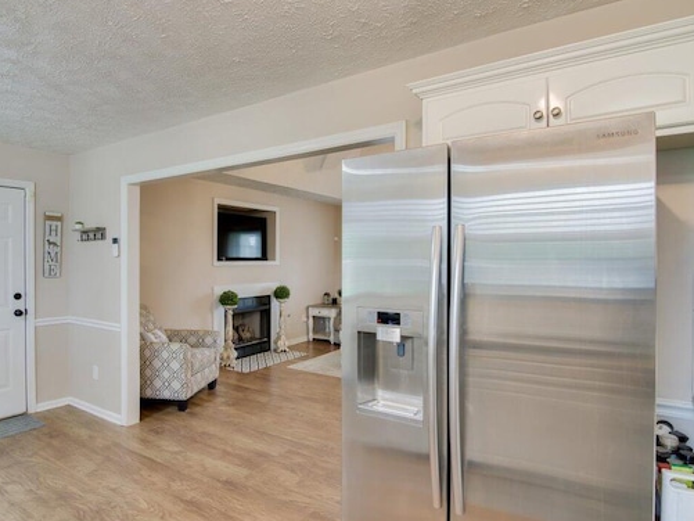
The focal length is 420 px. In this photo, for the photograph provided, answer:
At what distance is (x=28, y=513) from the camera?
2.31 meters

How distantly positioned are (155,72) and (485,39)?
1.74m

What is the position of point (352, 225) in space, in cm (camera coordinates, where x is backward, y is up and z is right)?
(-163, 14, 2)

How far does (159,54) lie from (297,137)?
87 cm

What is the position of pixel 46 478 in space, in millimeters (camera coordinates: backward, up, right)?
(-2680, -1461, -2014)

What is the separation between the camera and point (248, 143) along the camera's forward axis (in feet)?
9.39

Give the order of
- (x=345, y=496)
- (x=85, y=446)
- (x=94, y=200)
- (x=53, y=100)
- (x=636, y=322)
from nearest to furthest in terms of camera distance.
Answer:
(x=636, y=322)
(x=345, y=496)
(x=53, y=100)
(x=85, y=446)
(x=94, y=200)

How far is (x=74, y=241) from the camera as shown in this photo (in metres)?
4.04

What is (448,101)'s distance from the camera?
181 centimetres

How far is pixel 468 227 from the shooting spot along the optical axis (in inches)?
55.0

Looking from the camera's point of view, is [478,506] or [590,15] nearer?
[478,506]

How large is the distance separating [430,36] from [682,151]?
1143 mm

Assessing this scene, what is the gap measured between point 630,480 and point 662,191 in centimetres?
115

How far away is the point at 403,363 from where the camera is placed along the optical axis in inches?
63.9

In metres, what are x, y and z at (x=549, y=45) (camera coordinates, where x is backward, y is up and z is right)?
(-1.93, 0.95, 0.89)

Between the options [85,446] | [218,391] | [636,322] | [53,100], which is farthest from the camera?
[218,391]

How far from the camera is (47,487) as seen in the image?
8.47 feet

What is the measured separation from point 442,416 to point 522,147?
0.90m

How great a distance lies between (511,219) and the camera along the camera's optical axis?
1342 mm

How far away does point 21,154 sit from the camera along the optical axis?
378 centimetres

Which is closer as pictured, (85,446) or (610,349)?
(610,349)

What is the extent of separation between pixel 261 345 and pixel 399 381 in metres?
5.15

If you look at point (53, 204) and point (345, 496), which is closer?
point (345, 496)
